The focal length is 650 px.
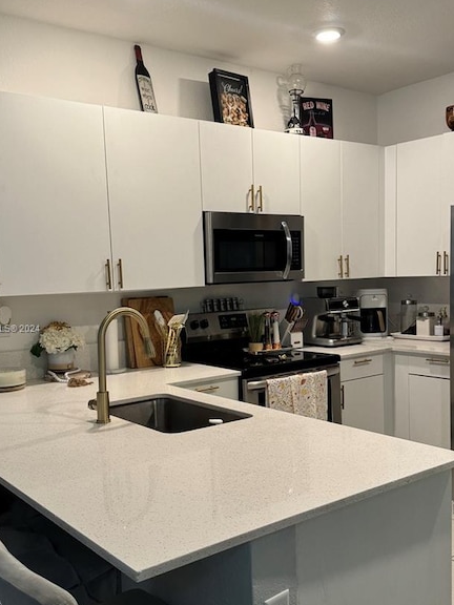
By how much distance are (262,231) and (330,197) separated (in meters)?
0.67

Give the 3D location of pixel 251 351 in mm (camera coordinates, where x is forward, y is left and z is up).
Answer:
(4024, -154, -304)

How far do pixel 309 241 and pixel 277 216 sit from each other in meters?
0.35

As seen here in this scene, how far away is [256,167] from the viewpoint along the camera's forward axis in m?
3.88

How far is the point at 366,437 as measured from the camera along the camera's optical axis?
2.07 m

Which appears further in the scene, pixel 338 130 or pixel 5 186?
pixel 338 130

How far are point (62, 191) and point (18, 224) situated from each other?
0.89ft

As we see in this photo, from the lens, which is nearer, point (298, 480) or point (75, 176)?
point (298, 480)

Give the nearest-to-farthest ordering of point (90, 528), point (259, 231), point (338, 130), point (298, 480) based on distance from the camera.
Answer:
point (90, 528) < point (298, 480) < point (259, 231) < point (338, 130)

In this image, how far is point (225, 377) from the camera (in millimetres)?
3394

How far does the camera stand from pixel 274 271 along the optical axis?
398 cm

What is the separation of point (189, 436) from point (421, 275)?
2.81m

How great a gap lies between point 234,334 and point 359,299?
1.09 meters

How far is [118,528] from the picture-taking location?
1413 millimetres

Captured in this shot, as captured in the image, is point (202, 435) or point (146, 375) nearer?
point (202, 435)

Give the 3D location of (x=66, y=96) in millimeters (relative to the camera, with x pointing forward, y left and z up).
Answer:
(3503, 845, 1088)

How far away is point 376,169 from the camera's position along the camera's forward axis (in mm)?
4574

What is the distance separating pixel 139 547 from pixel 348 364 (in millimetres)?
2896

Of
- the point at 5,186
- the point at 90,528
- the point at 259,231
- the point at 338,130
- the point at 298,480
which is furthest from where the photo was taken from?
the point at 338,130

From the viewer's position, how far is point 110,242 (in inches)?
130

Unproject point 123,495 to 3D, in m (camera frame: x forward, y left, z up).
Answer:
(1.62, 0.26, -0.49)

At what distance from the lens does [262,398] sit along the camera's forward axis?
3494mm

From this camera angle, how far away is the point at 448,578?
1.85 metres
